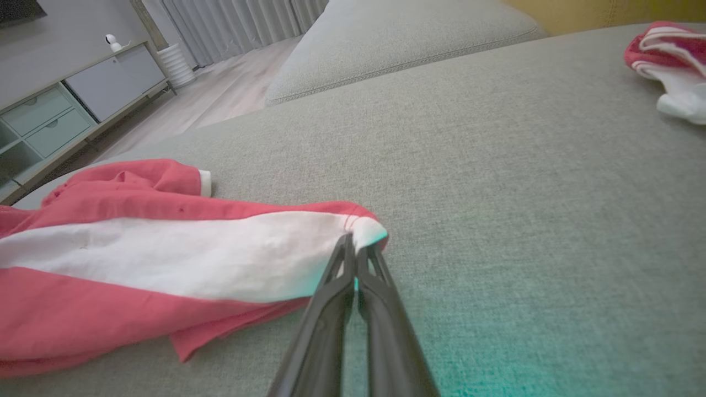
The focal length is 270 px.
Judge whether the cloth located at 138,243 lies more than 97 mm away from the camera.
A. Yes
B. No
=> A.
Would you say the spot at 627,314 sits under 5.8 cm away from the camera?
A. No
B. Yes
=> A.
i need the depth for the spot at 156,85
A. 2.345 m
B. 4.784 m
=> A.
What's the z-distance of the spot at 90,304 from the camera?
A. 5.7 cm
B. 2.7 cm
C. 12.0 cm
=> C.
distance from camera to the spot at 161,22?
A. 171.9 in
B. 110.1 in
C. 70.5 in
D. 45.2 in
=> B.
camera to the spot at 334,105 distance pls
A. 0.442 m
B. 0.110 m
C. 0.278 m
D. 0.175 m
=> C.
